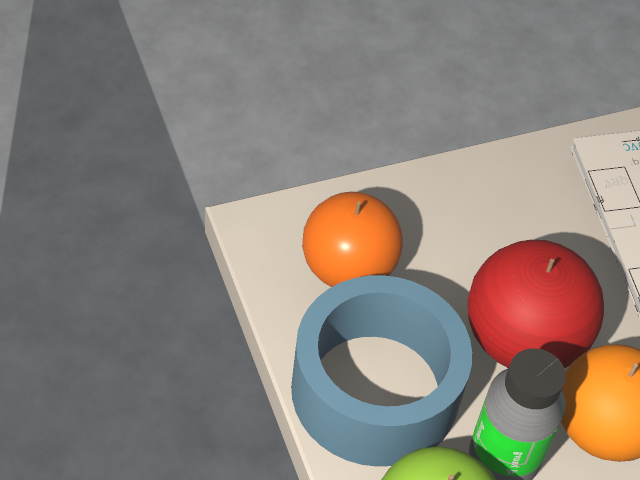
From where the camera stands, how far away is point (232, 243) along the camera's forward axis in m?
0.865

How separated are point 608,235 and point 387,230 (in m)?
0.167

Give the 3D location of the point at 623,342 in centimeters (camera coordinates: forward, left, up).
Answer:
(84.3, -18.9, -6.4)

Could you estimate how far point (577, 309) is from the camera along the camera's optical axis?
0.774m

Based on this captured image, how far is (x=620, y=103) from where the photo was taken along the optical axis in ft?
6.774

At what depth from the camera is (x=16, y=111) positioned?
1.964 metres

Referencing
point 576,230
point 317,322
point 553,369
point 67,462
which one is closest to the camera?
point 553,369

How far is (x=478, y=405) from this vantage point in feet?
2.651

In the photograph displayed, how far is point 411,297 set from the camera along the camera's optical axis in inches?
31.20

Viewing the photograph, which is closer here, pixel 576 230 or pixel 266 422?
pixel 576 230

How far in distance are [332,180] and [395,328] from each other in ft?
0.426

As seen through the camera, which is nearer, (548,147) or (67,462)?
(548,147)

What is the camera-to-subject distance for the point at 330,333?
2.639ft

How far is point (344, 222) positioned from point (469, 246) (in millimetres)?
107

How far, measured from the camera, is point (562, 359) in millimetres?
784

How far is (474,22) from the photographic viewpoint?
2.146 meters

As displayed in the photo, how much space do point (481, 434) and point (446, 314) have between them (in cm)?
7.4

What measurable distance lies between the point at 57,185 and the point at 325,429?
1195 mm

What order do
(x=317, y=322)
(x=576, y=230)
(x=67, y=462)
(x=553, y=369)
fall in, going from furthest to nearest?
(x=67, y=462) > (x=576, y=230) > (x=317, y=322) > (x=553, y=369)

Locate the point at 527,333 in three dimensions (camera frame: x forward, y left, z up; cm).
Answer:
(77.2, -11.8, -5.3)

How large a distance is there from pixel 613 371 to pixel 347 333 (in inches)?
6.35

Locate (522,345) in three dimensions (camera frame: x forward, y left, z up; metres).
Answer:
(0.777, -0.116, -0.060)

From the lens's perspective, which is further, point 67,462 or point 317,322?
point 67,462
